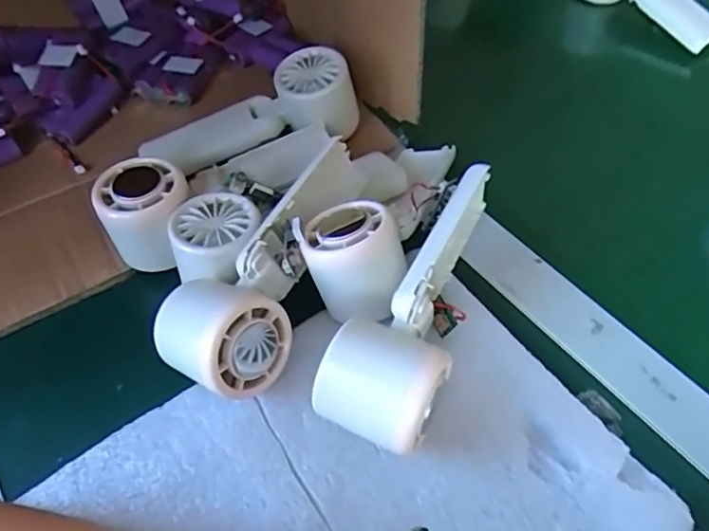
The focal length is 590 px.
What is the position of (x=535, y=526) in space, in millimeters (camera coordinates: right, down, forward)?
(87, 126, 282)

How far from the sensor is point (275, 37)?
0.527 m

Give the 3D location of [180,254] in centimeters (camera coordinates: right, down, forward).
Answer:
(-9.9, -0.6, 33.6)

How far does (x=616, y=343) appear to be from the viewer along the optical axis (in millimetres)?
350

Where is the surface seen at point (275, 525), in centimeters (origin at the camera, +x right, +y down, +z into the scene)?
(-3.8, 12.6, 28.4)

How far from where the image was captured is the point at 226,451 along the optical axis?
1.012ft

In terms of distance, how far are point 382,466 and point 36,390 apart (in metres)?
0.220

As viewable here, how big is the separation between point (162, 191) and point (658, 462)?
317 millimetres

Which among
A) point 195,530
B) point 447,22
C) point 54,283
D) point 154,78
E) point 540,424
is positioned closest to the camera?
point 195,530

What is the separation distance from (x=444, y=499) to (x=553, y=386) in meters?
0.090

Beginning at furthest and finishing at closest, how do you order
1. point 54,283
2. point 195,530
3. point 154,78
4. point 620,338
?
point 154,78 > point 54,283 > point 620,338 > point 195,530

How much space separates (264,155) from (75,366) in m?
0.189

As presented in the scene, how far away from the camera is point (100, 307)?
1.262ft

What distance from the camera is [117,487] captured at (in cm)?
30.2

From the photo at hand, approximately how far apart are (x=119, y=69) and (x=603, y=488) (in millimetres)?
468

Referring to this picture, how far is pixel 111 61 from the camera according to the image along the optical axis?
18.98 inches

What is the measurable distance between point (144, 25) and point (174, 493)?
1.279 ft

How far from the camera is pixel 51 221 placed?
43.6 cm

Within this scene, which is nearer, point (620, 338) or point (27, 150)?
point (620, 338)

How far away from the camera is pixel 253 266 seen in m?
0.328

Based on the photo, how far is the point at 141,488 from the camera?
0.298 meters

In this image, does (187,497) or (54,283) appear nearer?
(187,497)

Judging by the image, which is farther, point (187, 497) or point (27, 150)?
point (27, 150)
